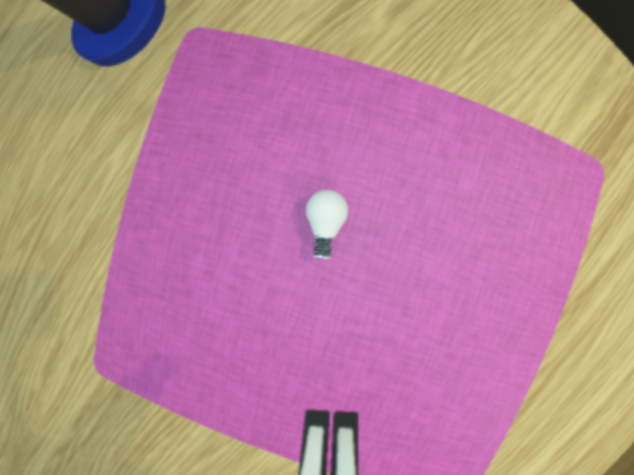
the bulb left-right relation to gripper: left
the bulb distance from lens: 246 mm
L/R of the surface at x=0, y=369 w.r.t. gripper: left
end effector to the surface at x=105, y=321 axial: 147 mm
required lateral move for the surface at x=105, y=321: left
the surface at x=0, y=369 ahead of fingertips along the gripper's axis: 122 mm
